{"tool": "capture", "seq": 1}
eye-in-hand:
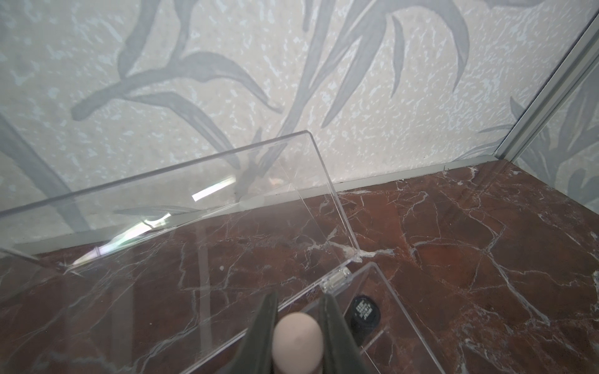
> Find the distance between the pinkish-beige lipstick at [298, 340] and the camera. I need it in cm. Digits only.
6.8
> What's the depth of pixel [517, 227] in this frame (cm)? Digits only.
31.5
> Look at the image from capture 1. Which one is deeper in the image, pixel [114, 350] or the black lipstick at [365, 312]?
pixel [114, 350]
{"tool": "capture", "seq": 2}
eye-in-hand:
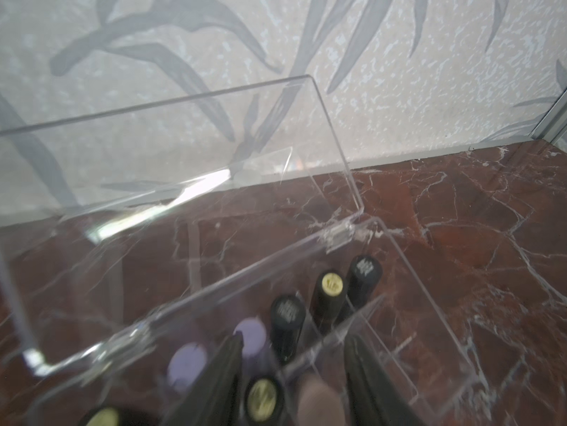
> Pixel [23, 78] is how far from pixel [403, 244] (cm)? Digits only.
39.6
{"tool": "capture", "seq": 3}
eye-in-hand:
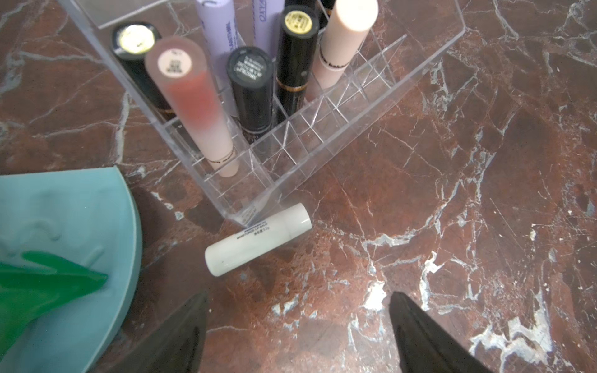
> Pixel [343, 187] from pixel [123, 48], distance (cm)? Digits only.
14.4
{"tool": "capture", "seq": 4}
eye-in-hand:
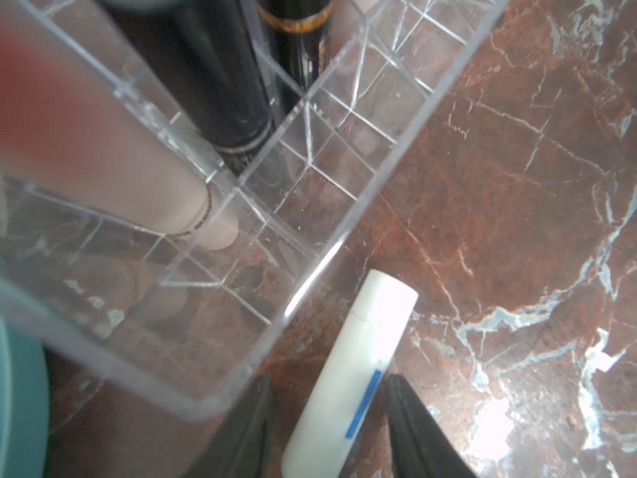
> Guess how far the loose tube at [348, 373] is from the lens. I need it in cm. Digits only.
8.4
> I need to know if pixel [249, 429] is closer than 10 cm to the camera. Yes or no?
Yes.
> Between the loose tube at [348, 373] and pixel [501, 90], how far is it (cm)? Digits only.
13.3
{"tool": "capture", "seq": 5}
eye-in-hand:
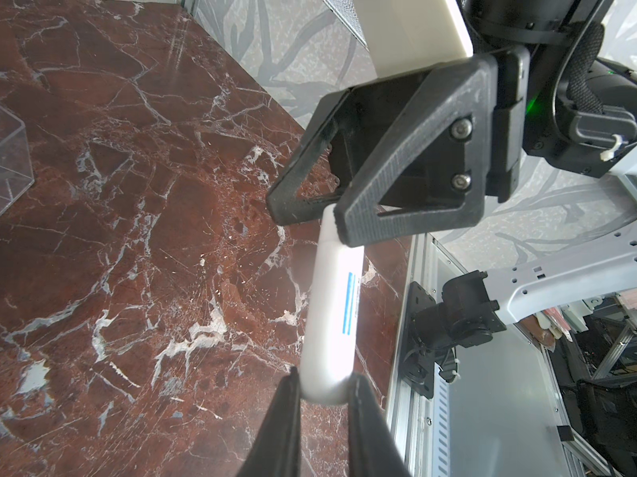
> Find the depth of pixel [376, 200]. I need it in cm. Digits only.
9.7
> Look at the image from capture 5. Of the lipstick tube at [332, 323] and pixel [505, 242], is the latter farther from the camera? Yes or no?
Yes.
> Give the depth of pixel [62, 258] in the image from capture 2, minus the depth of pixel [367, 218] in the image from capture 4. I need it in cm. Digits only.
13.0
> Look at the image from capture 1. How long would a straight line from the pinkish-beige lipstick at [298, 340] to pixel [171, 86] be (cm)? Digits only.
25.0
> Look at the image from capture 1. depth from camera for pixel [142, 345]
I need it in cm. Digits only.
18.2
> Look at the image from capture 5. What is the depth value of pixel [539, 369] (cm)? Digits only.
72.6
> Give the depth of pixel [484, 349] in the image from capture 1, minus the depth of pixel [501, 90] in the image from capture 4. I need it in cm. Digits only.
7.9
